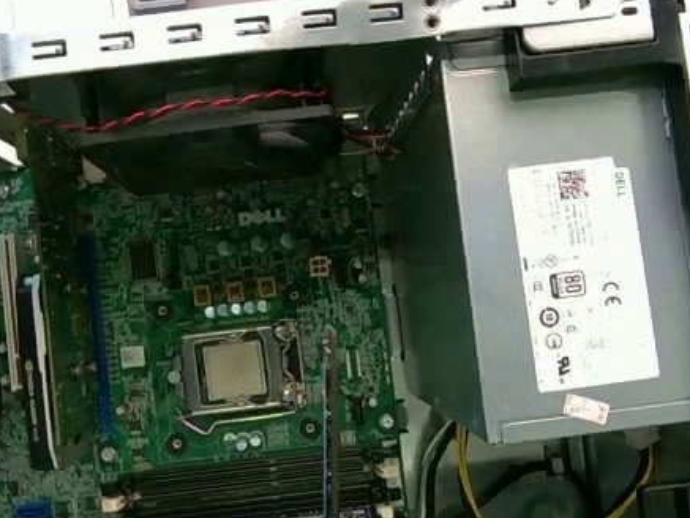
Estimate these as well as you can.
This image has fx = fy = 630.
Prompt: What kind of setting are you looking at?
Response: Inside an open desktop computer case

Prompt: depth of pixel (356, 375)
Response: 13.9 inches.

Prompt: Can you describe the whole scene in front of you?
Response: I'm looking into an open computer case with a green Dell circuit board, a bare processor in its socket and dark memory slots below it. A large grey power supply with a white label fills the right side, and a black fan with twisted red and black wires is at the top. A card stands upright on the left.

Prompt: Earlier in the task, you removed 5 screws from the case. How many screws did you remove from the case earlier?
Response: I removed 5 screws from the case.

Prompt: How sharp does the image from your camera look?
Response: Slightly soft and grainy

